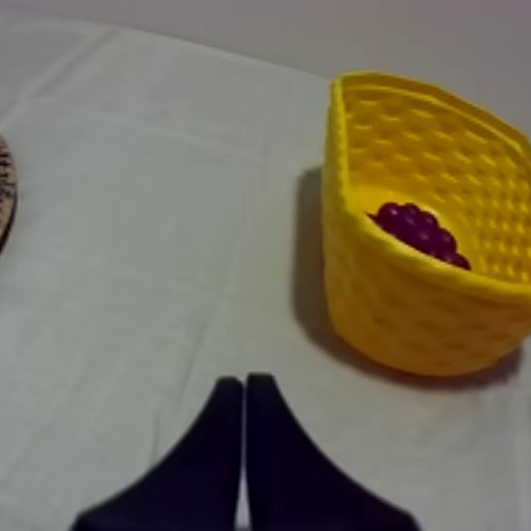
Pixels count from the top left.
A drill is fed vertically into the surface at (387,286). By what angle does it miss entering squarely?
78 deg

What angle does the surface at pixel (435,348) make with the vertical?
6 deg

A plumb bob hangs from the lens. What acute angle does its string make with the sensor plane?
44 deg

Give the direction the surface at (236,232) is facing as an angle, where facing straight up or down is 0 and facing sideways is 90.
0 deg

